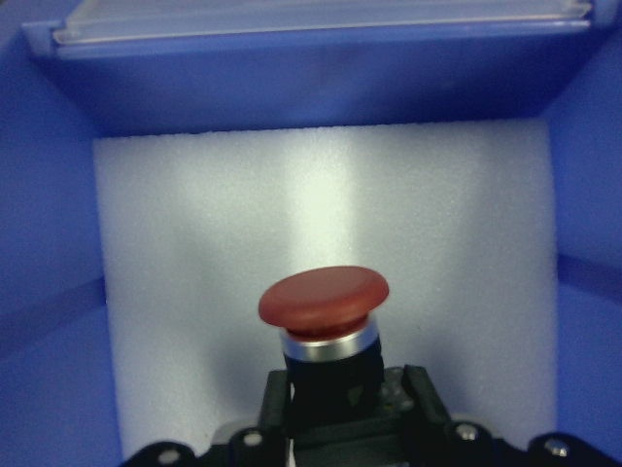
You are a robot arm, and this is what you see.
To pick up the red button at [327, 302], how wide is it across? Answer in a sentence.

It's about 41 millimetres across.

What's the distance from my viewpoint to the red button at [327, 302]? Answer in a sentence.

I'd estimate 137 millimetres.

